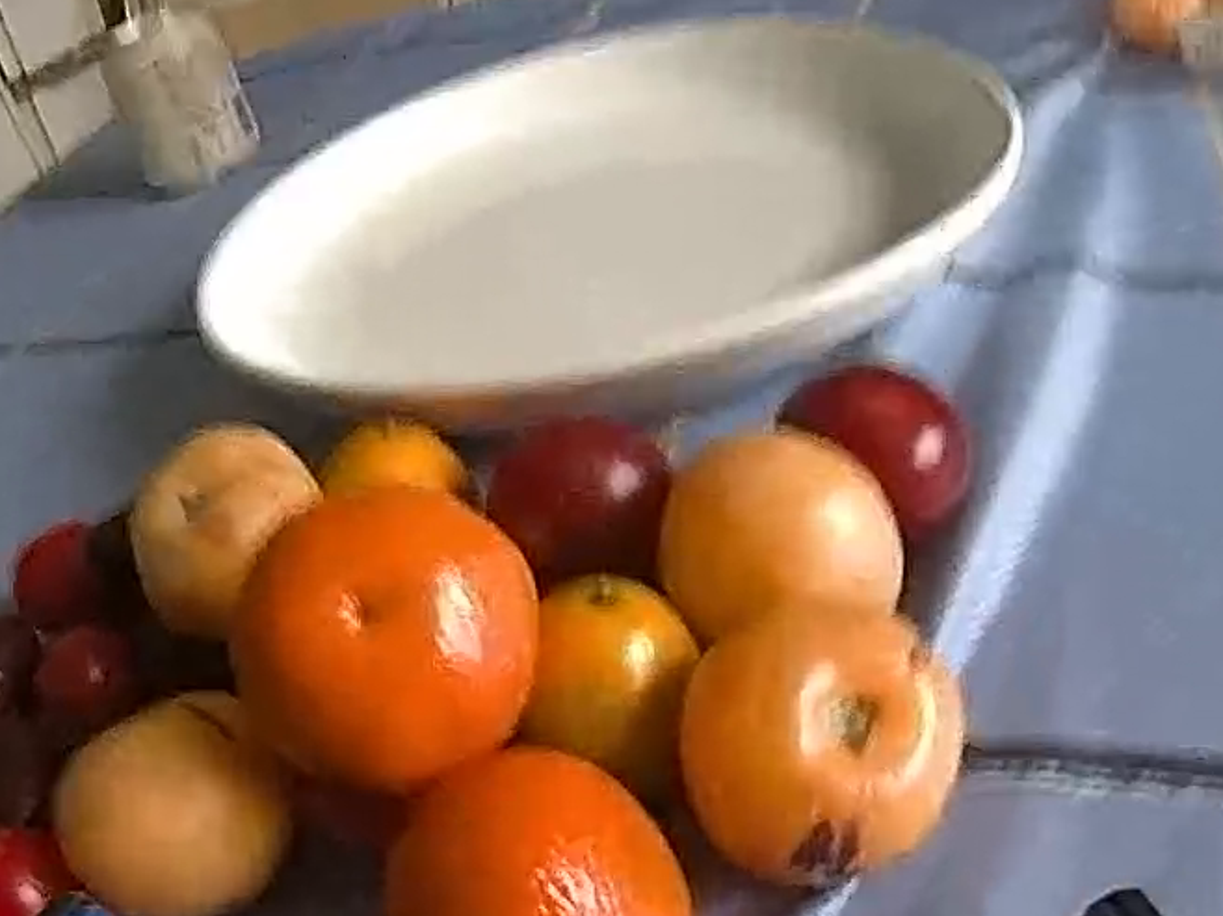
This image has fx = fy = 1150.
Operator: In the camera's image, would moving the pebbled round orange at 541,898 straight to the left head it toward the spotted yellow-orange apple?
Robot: No
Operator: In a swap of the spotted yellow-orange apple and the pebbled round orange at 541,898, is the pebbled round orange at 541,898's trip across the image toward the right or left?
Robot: Right
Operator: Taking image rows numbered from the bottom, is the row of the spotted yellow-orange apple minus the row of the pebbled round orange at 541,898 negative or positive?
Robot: Positive
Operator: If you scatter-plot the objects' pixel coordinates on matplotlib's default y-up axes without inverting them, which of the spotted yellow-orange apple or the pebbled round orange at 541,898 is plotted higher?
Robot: The pebbled round orange
